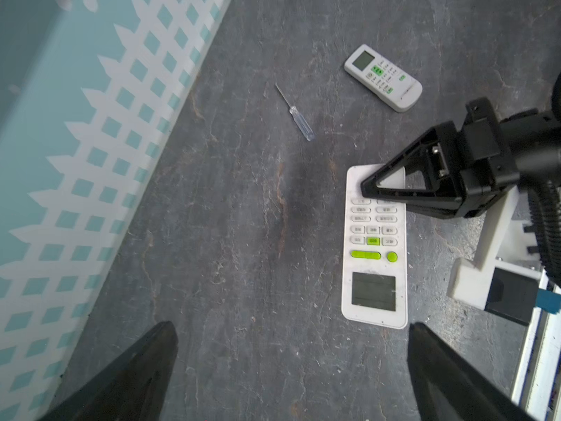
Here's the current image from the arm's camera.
Work out how far the surface at column 296, row 381 is from the camera's viewpoint. Use inches.

15.2

Depth of the surface at column 117, row 316 from the viewer? Use inches.

19.4

What depth does the camera see the surface at column 107, row 323 at? Use inches.

19.6

